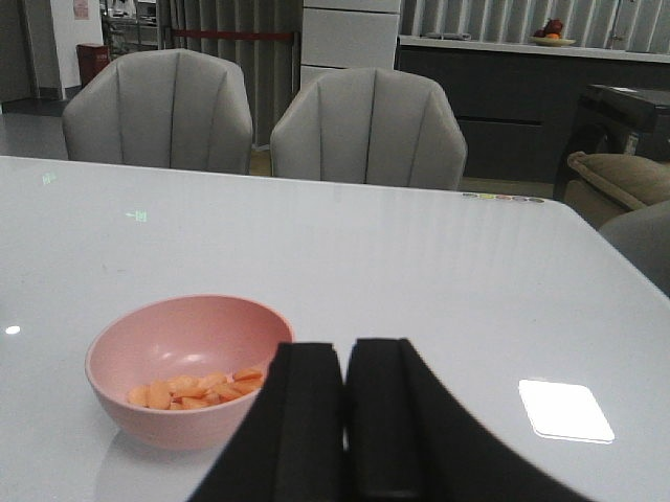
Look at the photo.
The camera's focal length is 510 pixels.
Q1. Is the separation between the point at (421, 238) and the camera under 30 centimetres?
(A) No (B) Yes
A1. A

Q2. From where the camera is, is the point at (313, 252) the more distant one compared to the point at (151, 412)?
(A) Yes (B) No
A2. A

Q3. how far the point at (421, 238) from the point at (313, 252)
(A) 62.4 centimetres (B) 39.4 centimetres (C) 15.7 centimetres (D) 24.9 centimetres
A3. C

Q4. What is the depth value of the point at (604, 93)?
(A) 293.2 centimetres (B) 187.7 centimetres (C) 120.2 centimetres
A4. B

Q5. Any idea how far the point at (151, 412) is from the point at (604, 93)?
(A) 388.9 centimetres (B) 201.9 centimetres
A5. B

Q6. Camera-to-point at (387, 266) range?
(A) 62.3 centimetres (B) 14.0 centimetres (C) 29.6 centimetres (D) 6.7 centimetres
A6. A

Q7. In this picture, how far from the camera is the point at (464, 317)?
(A) 27.0 centimetres (B) 101.8 centimetres (C) 52.5 centimetres
A7. C

